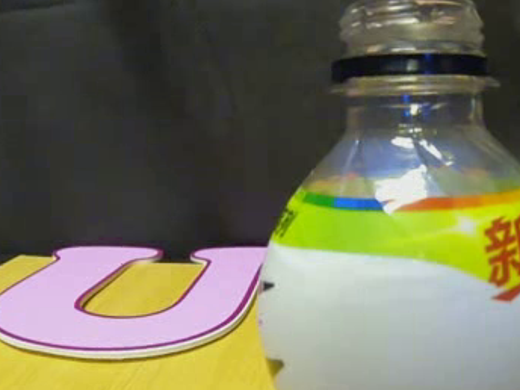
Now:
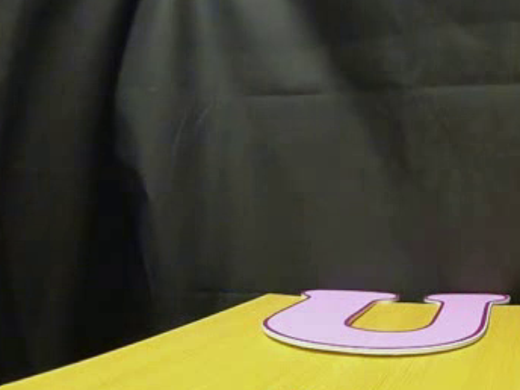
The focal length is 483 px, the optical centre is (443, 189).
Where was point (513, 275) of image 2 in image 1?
hidden
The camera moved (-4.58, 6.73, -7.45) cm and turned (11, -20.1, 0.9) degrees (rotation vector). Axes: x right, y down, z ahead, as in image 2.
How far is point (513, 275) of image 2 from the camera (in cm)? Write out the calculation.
Same point in image 1: hidden, so can't triangulate
Estimated depth ≈ 71.9 cm
